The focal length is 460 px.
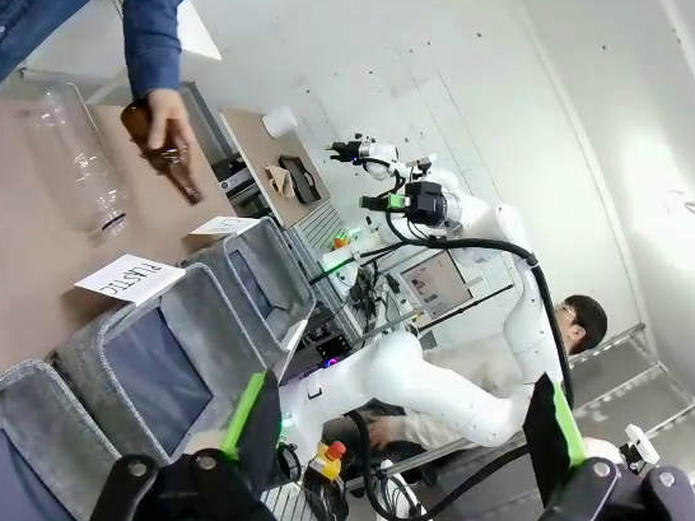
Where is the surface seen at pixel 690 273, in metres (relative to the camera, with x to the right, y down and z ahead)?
(2.184, 0.064, 2.374)

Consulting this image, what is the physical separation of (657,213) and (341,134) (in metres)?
2.410

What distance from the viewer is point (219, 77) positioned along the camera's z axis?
3.496 metres

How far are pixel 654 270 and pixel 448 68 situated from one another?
220.2cm

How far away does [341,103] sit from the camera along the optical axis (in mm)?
3488

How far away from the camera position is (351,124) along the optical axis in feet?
11.588

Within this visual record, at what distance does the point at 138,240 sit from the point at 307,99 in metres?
3.072

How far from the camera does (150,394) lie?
544 mm

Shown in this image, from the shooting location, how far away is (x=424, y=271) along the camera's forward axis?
2.914 meters

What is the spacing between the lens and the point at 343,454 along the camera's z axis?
3.679 ft

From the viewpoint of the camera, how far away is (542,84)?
10.503 ft

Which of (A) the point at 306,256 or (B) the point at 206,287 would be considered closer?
(B) the point at 206,287

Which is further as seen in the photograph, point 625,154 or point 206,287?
point 625,154

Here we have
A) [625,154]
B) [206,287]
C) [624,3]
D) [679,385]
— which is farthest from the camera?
[679,385]

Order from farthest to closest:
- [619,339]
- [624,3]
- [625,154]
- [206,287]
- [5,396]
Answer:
[619,339], [625,154], [624,3], [206,287], [5,396]

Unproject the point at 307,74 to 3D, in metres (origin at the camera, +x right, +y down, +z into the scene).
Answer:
(-0.326, -1.465, 3.438)

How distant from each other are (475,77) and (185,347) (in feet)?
10.788

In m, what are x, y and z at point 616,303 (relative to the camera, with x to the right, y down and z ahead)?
(2.377, 0.370, 3.593)

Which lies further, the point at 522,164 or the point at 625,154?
the point at 522,164

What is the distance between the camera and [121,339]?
1.774 feet

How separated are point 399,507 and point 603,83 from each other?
2.697m

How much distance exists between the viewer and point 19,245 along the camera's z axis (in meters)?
0.455

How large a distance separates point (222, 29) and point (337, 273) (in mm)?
2447
